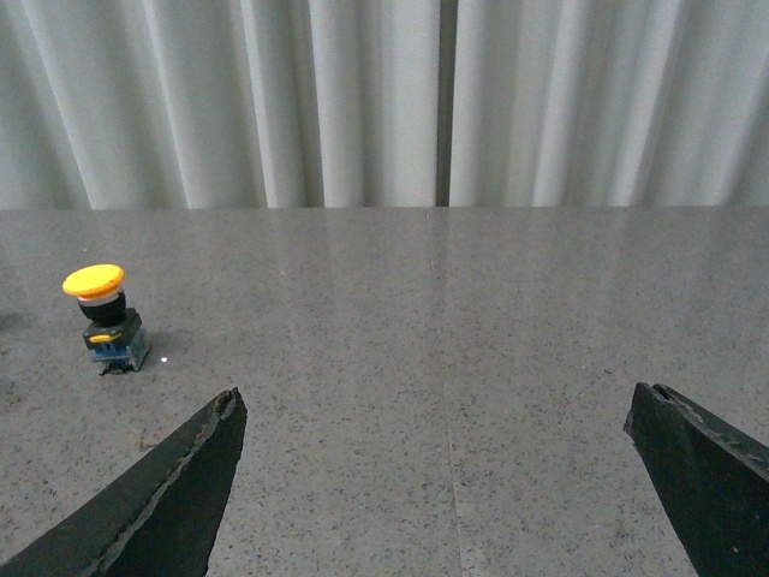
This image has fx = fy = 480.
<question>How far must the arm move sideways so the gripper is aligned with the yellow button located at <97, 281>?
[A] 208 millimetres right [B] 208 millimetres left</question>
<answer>[B] 208 millimetres left</answer>
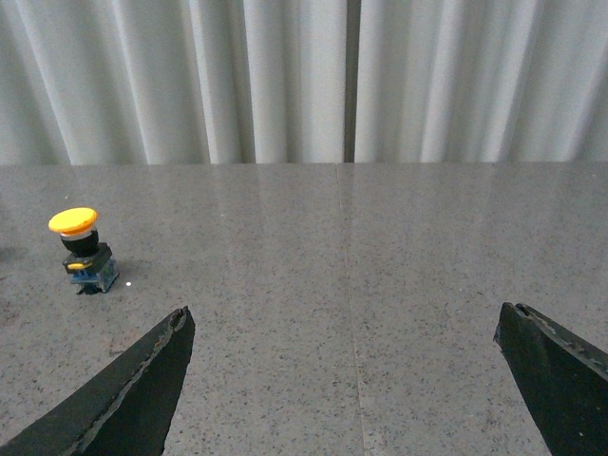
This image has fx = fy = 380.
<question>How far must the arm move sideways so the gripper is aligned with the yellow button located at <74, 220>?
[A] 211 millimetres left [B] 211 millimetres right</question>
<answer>[A] 211 millimetres left</answer>
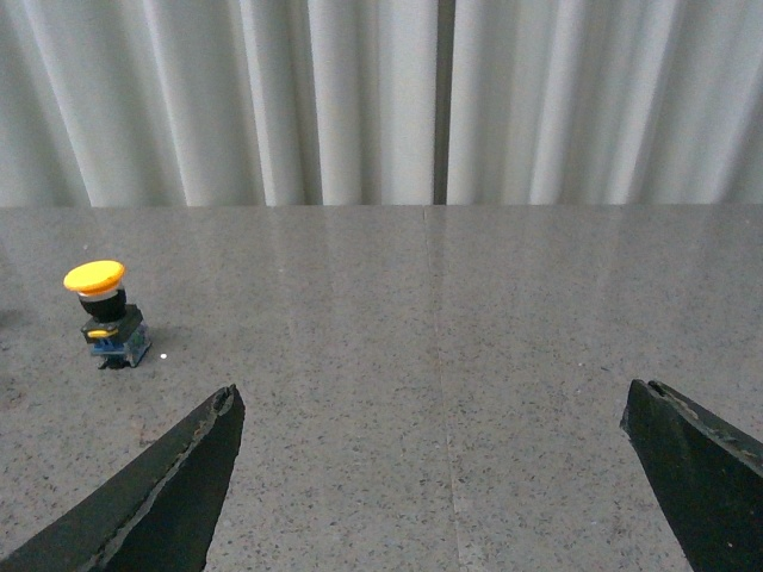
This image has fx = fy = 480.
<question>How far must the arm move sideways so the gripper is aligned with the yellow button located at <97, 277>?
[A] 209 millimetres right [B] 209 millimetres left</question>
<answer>[B] 209 millimetres left</answer>
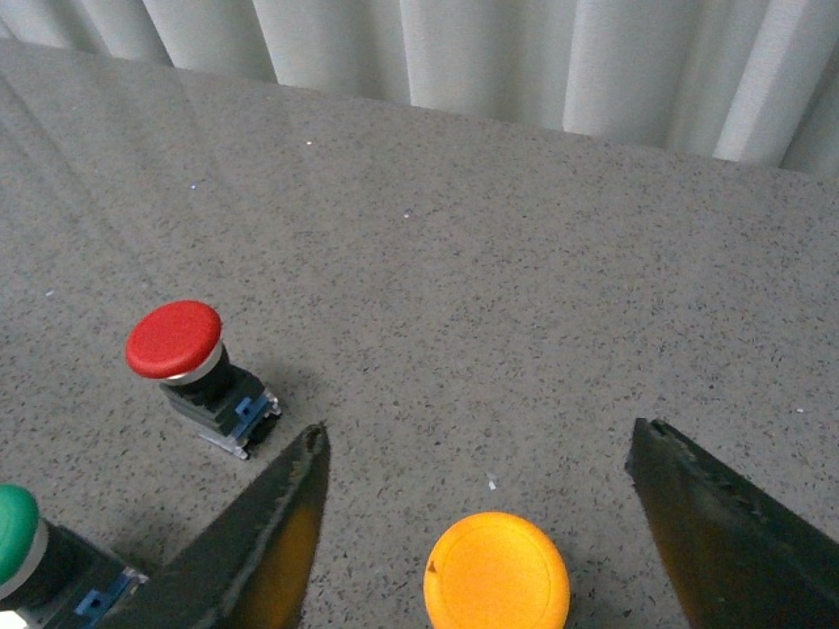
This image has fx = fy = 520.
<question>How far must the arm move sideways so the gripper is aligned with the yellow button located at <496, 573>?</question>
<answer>13 millimetres right</answer>
